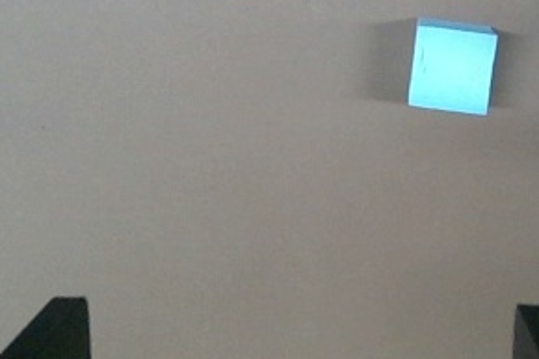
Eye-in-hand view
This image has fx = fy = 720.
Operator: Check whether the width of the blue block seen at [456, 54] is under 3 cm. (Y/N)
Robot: N
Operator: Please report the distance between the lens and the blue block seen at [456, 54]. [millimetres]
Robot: 530 mm
